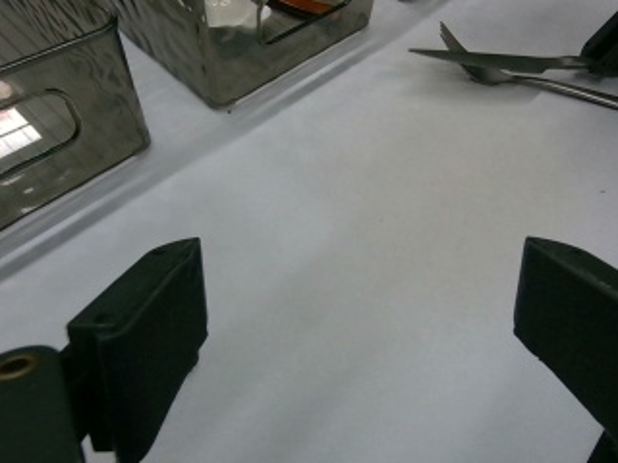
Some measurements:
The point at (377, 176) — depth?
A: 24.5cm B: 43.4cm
A

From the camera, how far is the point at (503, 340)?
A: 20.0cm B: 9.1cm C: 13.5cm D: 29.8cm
A

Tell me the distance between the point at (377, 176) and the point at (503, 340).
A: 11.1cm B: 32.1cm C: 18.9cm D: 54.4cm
A

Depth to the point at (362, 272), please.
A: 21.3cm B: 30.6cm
A

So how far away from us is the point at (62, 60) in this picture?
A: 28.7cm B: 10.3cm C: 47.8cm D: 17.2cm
D

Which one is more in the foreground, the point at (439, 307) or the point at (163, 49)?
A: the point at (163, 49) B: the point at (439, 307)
B

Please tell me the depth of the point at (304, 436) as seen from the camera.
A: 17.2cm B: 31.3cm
A

